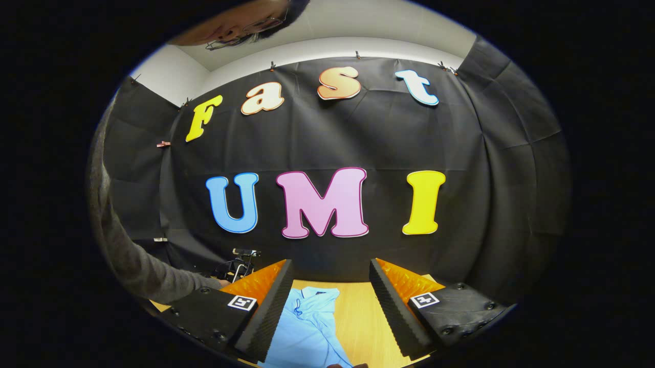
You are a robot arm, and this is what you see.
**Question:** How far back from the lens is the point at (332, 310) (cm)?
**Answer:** Somewhere near 44.8 centimeters.

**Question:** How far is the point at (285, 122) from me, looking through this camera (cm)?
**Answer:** About 64.8 centimeters from the camera.

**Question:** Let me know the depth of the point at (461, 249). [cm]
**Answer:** Maybe 54.1 centimeters.

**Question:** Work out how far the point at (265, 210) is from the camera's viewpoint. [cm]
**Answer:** It's roughly 67.1 centimeters from the lens.

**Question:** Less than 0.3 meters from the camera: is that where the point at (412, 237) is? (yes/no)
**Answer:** no

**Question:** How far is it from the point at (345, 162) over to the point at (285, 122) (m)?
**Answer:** Estimated: 0.328 meters.

